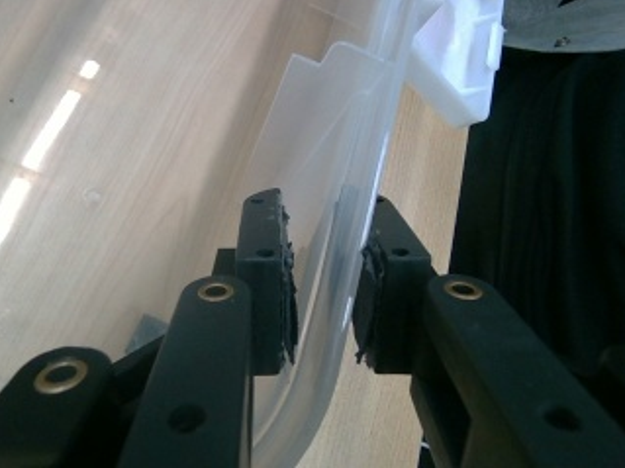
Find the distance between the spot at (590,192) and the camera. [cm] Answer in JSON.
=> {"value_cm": 22.4}
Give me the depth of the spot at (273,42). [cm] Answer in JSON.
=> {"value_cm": 21.2}
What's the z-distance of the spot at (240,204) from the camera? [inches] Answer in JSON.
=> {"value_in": 7.1}
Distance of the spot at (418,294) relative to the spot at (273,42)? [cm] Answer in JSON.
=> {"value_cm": 17.2}
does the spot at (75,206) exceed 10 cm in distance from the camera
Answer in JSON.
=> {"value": true}
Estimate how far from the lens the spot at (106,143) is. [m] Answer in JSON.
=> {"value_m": 0.170}
